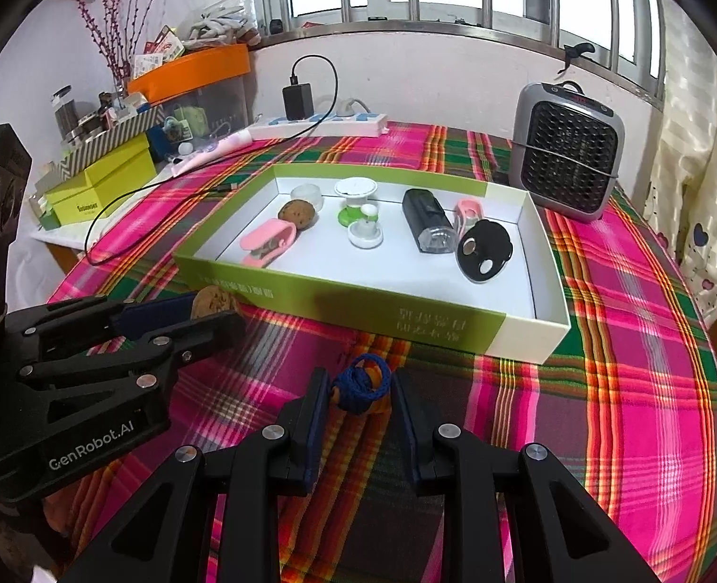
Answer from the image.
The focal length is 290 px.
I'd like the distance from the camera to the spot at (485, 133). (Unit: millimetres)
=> 485 millimetres
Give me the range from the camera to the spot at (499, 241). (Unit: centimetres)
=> 16.5 centimetres
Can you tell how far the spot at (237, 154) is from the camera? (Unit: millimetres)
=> 400 millimetres
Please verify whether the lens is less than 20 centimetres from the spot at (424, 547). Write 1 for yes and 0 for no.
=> 1
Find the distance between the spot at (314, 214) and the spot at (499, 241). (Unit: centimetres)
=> 14.0 centimetres
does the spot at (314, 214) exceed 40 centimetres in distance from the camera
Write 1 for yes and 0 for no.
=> 0
